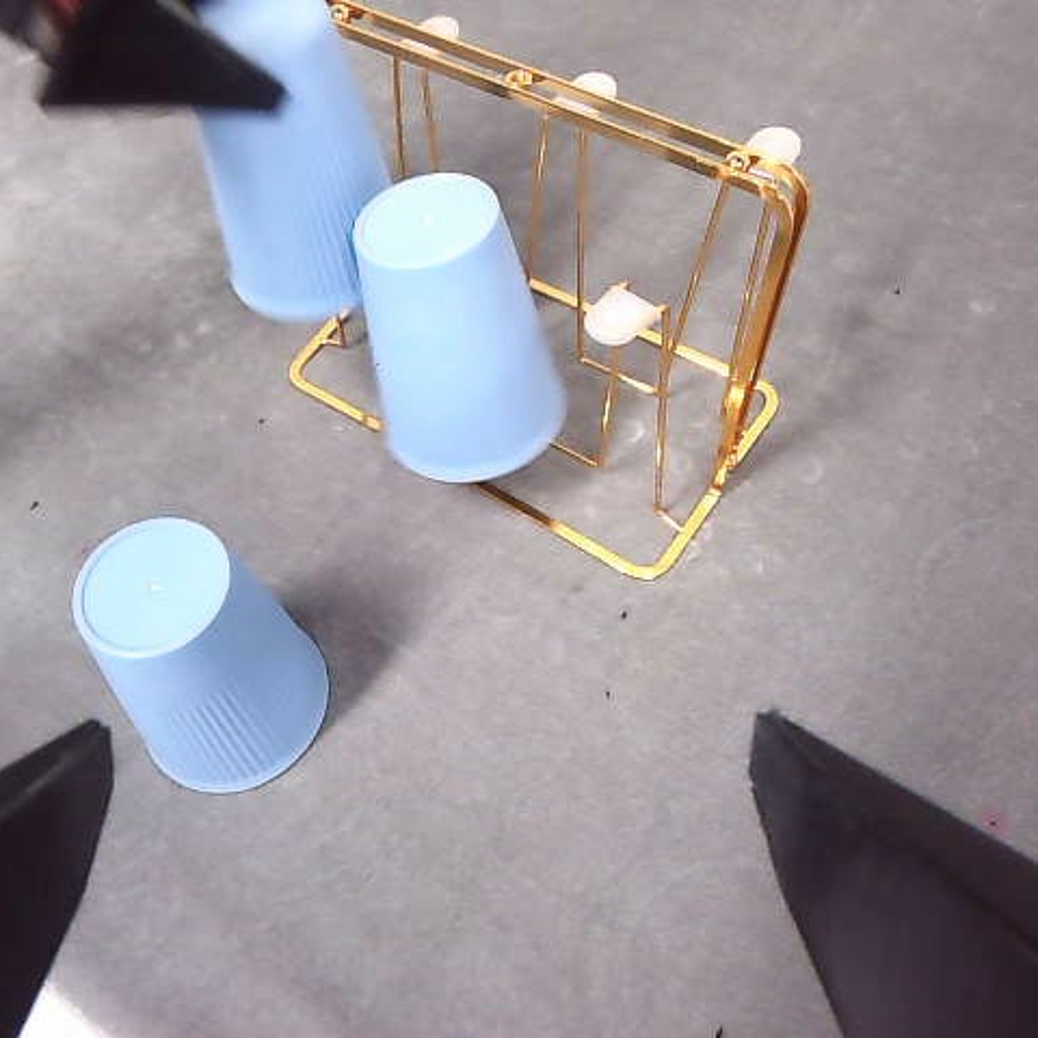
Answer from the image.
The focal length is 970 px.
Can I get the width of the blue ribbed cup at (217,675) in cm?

about 6.6 centimeters

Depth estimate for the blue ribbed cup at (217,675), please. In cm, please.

about 34.8 centimeters

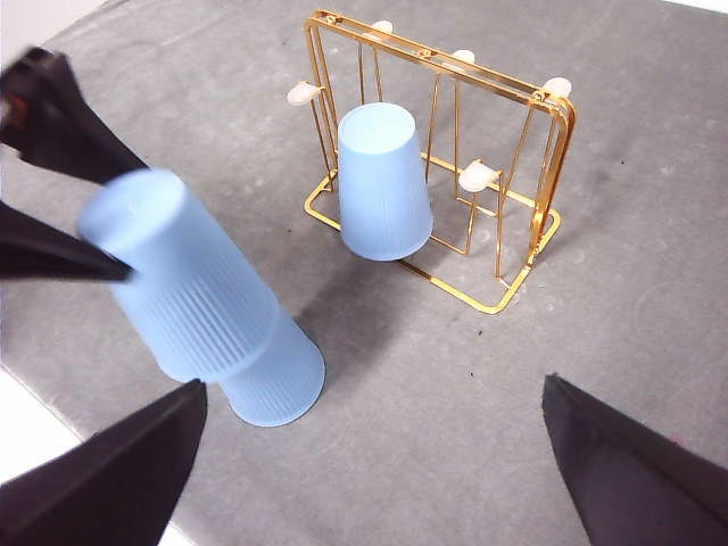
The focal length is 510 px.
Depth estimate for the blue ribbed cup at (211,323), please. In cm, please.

about 28.9 centimeters

